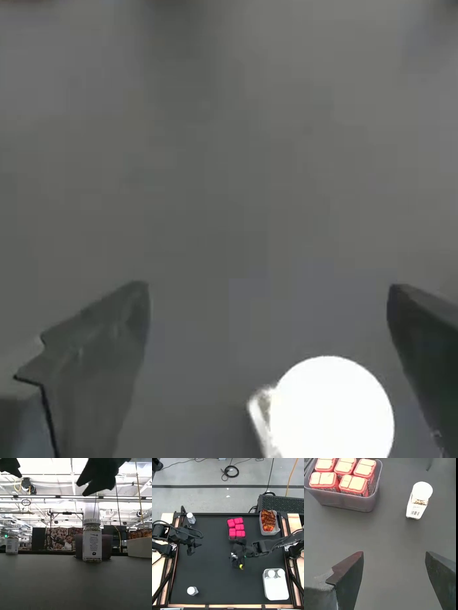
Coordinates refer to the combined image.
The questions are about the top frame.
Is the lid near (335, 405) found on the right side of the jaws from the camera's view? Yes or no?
Yes
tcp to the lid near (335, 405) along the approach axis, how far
0.029 m
